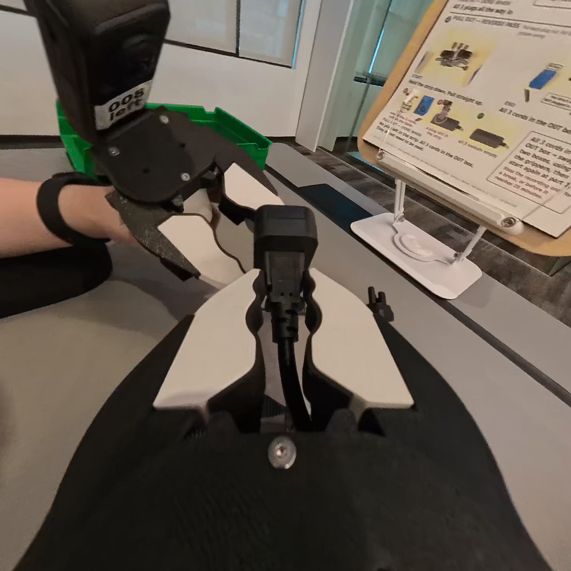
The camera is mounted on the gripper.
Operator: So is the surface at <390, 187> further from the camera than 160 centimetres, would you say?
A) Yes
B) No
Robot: A
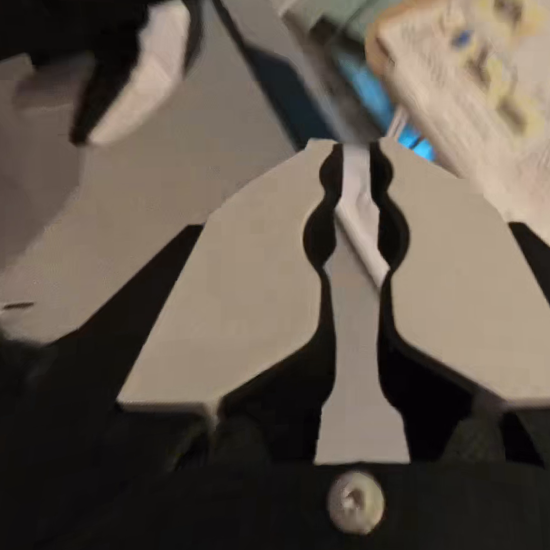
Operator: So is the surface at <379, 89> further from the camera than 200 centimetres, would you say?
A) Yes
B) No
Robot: A
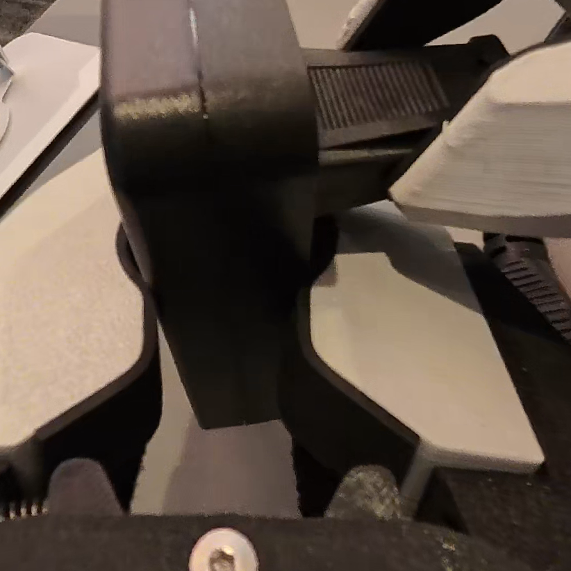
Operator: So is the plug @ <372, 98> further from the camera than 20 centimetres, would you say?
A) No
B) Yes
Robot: A
